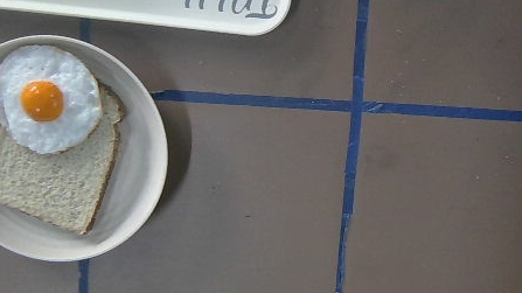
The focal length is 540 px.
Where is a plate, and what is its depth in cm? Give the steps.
Pixel: (138, 176)
Opposite edges: (61, 36), (61, 260)
Apparent size = 260 - 36 = 224 px
Real size: about 19.8 cm
Distance = focal length * real size / apparent size = 540 * 19.8 / 224 = 47.7 cm
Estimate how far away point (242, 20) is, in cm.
47.8
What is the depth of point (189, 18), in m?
0.478
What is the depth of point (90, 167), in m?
0.481
